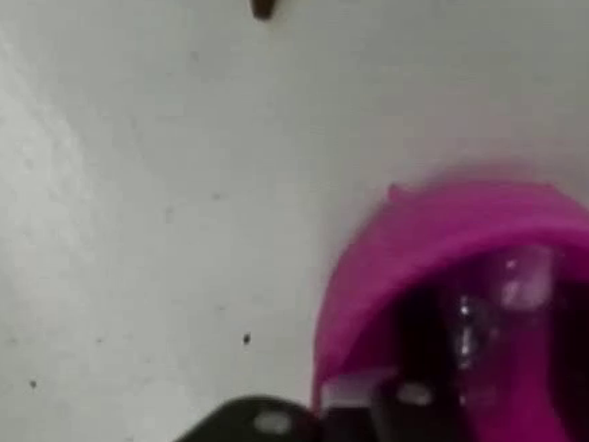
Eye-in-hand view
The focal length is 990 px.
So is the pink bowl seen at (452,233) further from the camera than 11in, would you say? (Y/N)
N
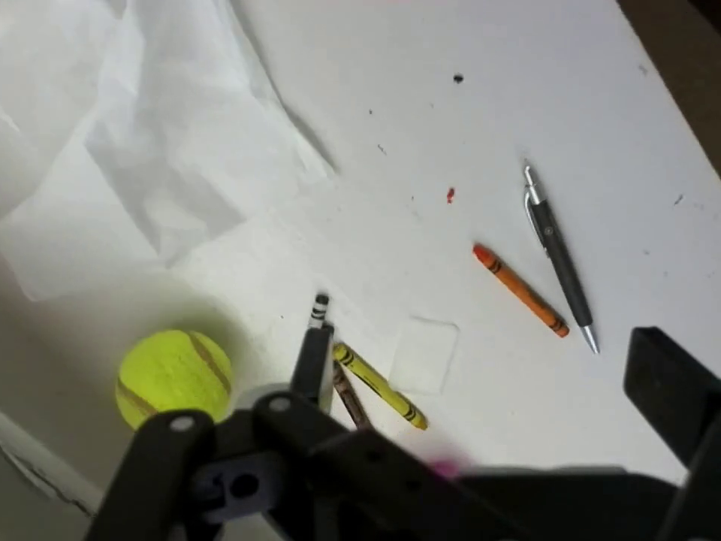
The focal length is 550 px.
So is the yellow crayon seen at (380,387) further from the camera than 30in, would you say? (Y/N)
N
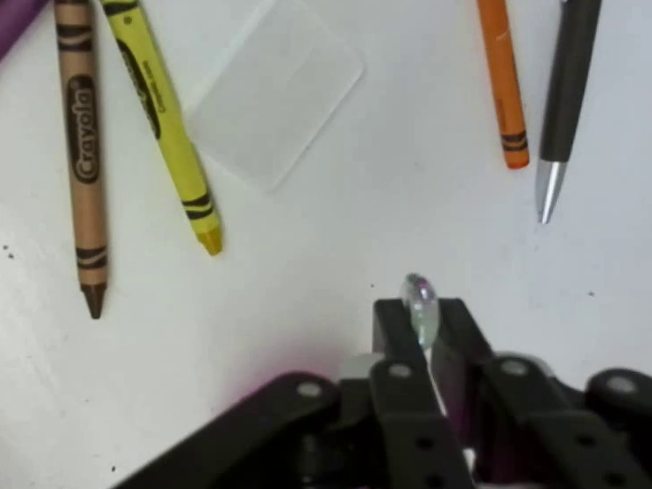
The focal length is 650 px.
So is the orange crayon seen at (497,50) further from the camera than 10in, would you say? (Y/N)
N
